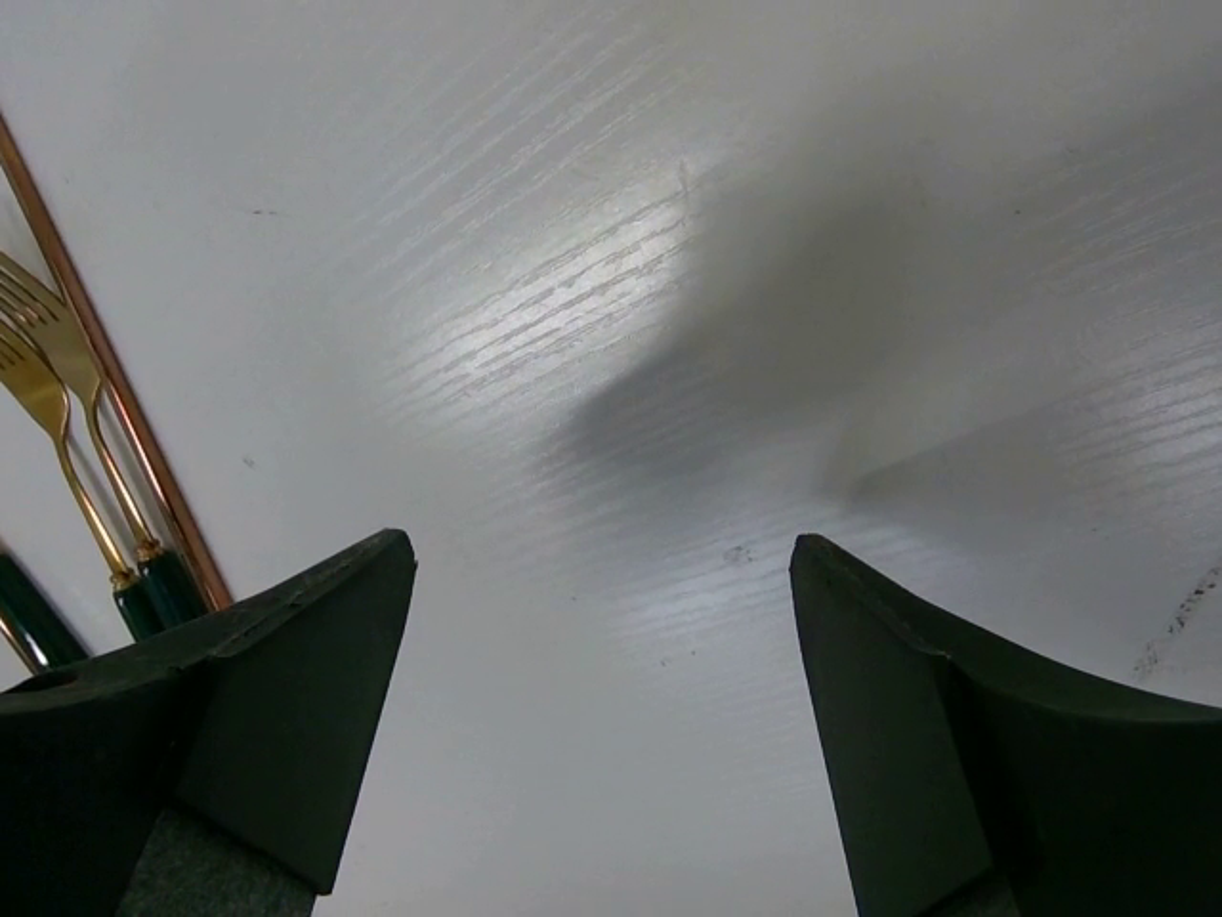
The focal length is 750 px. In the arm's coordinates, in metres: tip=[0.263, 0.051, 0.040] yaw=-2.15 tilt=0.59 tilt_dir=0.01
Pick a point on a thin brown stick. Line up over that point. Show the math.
Thin brown stick: pixel (184, 530)
Spot straight below the gripper: (644, 494)
Offset right in the image: about -0.148 m
Offset up in the image: about -0.036 m
Image right, in the arm's axes = (cos(yaw), sin(yaw)) = (cos(-2.15), sin(-2.15)) = (-0.547, -0.837)
Image up, in the arm's axes = (-sin(yaw), cos(yaw)) = (0.837, -0.547)
Move = offset right * image right + offset up * image up = -0.148 * (-0.547, -0.837) + (-0.036) * (0.837, -0.547) = (0.051, 0.144) m
Target = tip + move = (0.263, 0.051) + (0.051, 0.144) = (0.314, 0.195) m
Distance to move = sqrt(0.051^2 + 0.144^2) = 0.153 m
Lined up to begin with (within 0.02 m)? 0.153 >= 0.02, so no
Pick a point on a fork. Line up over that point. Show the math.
Fork: pixel (27, 377)
Spot straight below the gripper: (644, 494)
Offset right in the image: about -0.196 m
Offset up in the image: about 0.009 m
Image right, in the arm's axes = (cos(yaw), sin(yaw)) = (cos(-2.15), sin(-2.15)) = (-0.547, -0.837)
Image up, in the arm's axes = (-sin(yaw), cos(yaw)) = (0.837, -0.547)
Move = offset right * image right + offset up * image up = -0.196 * (-0.547, -0.837) + 0.009 * (0.837, -0.547) = (0.115, 0.159) m
Target = tip + move = (0.263, 0.051) + (0.115, 0.159) = (0.378, 0.210) m
Distance to move = sqrt(0.115^2 + 0.159^2) = 0.196 m
Lined up to begin with (within 0.02 m)? 0.196 >= 0.02, so no
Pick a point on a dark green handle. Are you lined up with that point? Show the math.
Dark green handle: pixel (48, 644)
Spot straight below the gripper: (644, 494)
Offset right in the image: about -0.226 m
Offset up in the image: about -0.095 m
Image right, in the arm's axes = (cos(yaw), sin(yaw)) = (cos(-2.15), sin(-2.15)) = (-0.547, -0.837)
Image up, in the arm's axes = (-sin(yaw), cos(yaw)) = (0.837, -0.547)
Move = offset right * image right + offset up * image up = -0.226 * (-0.547, -0.837) + (-0.095) * (0.837, -0.547) = (0.044, 0.241) m
Target = tip + move = (0.263, 0.051) + (0.044, 0.241) = (0.307, 0.292) m
Distance to move = sqrt(0.044^2 + 0.241^2) = 0.245 m
Lined up (within 0.02 m)? 0.245 >= 0.02, so no
